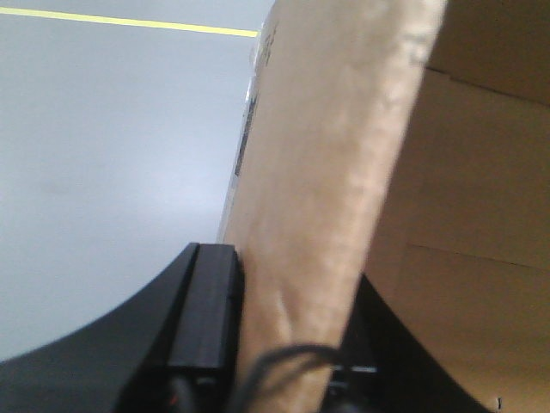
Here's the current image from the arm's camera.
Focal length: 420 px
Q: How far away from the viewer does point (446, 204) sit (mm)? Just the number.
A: 355
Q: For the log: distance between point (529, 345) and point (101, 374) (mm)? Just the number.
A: 382
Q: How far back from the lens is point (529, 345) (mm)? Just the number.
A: 343
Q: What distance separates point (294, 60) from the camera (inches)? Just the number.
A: 4.2
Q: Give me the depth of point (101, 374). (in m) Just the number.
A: 0.059
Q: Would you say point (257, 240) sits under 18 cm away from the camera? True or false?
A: True
